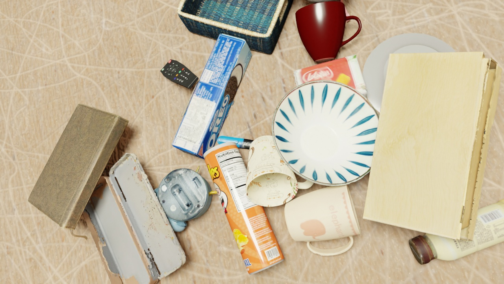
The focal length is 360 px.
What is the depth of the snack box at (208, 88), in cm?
66.0
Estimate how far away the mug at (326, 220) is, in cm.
57.5
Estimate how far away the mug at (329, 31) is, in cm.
64.2
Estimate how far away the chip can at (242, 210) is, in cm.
60.4
